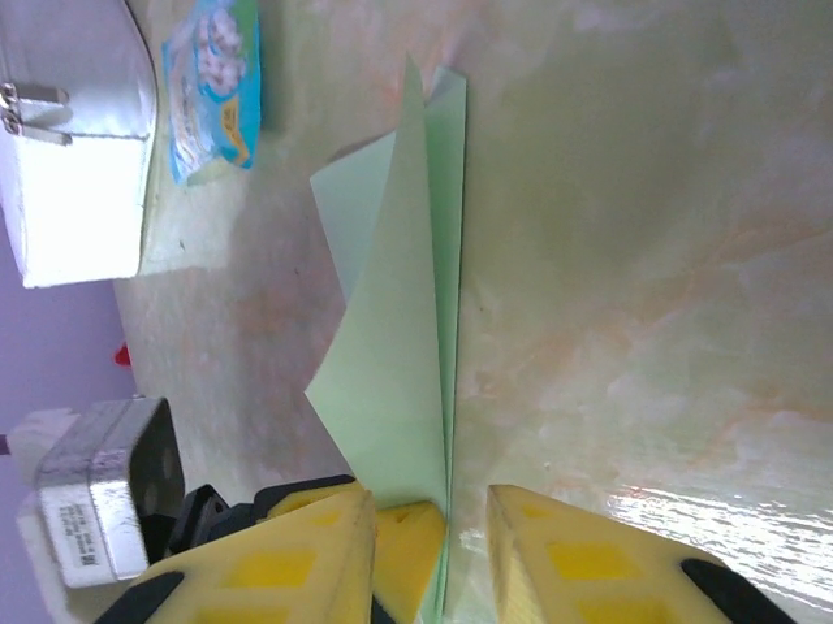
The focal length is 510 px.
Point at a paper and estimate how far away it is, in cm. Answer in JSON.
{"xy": [383, 416], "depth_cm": 16.8}
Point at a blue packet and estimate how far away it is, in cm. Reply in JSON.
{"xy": [212, 51], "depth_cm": 23.8}
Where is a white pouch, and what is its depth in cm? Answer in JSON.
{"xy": [76, 70], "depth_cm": 33.0}
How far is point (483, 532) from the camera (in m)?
0.180
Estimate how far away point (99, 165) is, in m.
0.379
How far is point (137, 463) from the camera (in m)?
0.138
